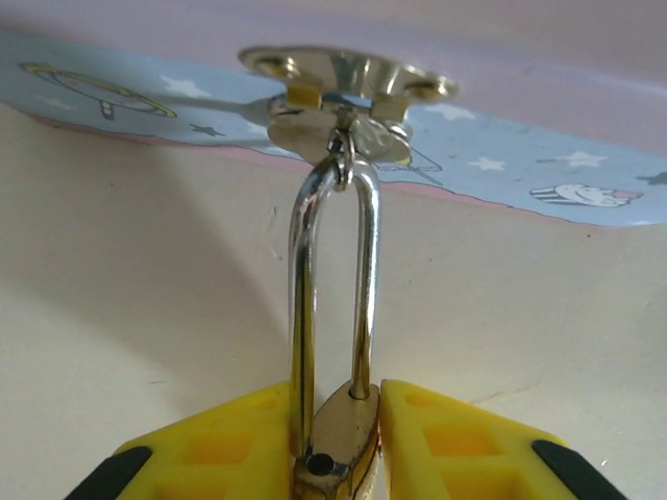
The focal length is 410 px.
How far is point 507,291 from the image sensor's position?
0.109 meters

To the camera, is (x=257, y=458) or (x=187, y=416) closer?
(x=257, y=458)

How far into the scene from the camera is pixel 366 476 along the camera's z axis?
8.3 centimetres

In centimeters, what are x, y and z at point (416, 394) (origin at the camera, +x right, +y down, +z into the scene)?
(1.6, 2.9, 8.2)

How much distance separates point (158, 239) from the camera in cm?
10.5

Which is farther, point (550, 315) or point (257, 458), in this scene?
point (550, 315)

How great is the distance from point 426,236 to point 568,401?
5.9 centimetres

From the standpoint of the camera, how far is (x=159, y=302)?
0.104 m

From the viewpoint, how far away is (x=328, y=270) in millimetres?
107

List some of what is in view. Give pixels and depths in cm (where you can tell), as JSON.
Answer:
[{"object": "blue sheet", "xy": [542, 166]}, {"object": "small ring", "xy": [340, 141]}, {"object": "padlock", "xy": [336, 444], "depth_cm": 7.9}]

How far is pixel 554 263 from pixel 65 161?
0.131m

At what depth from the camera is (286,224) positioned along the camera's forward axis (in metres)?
0.106

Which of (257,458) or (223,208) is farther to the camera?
(223,208)

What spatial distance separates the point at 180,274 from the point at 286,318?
0.029m

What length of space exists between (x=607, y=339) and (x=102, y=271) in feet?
0.441

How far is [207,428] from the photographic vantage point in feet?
0.231

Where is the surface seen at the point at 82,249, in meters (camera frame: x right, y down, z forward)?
(-0.064, 0.000, 0.104)

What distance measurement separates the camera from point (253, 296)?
0.106 metres
